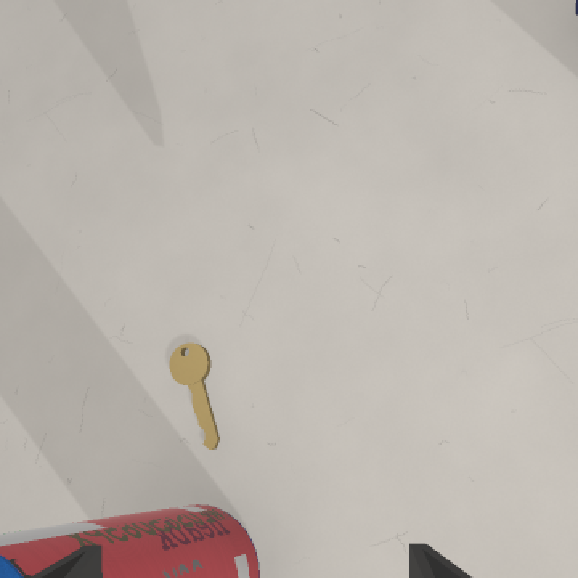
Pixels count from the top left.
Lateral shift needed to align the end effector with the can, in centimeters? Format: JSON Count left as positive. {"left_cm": 3.6}
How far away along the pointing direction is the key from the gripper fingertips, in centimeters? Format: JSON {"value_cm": 15.3}
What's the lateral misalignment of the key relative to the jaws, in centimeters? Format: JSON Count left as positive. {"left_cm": 3.6}
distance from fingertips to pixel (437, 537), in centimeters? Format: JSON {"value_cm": 13.0}
